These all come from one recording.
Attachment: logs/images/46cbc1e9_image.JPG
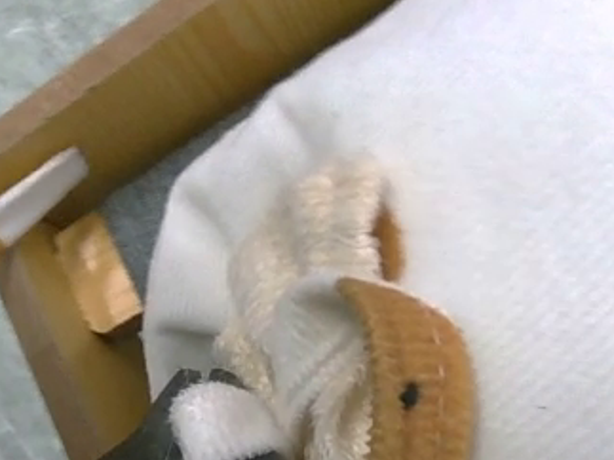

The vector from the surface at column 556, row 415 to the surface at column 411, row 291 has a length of 2.4 cm.
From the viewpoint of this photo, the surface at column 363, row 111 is 12.0 cm away.
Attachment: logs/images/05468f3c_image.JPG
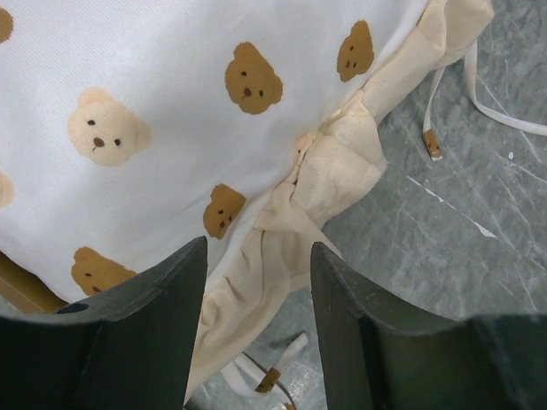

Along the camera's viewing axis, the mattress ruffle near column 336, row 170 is 24.0 cm out.
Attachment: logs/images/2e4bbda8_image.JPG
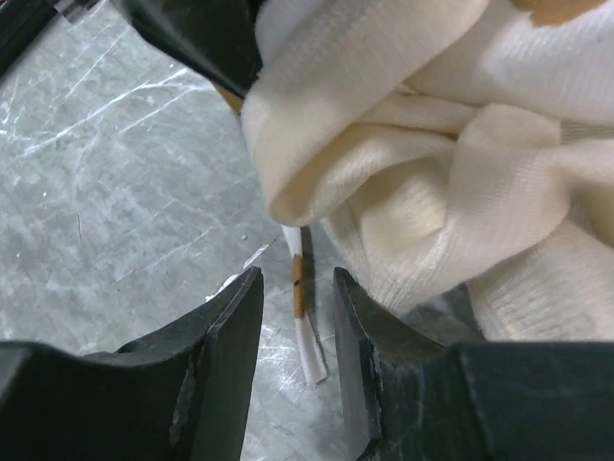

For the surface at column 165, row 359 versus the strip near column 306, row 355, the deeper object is the strip near column 306, row 355.
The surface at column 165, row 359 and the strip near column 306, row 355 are 12.8 cm apart.
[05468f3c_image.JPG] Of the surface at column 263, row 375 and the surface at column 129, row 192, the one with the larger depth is the surface at column 263, row 375.
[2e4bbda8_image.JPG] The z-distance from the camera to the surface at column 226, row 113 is 24.5 cm.
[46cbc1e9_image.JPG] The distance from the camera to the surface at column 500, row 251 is 9.9 cm.
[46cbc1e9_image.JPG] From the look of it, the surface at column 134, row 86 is 17.3 cm from the camera.
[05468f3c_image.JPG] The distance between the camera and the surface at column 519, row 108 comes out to 37.2 cm.
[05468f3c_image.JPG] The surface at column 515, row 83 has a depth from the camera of 37.7 cm.
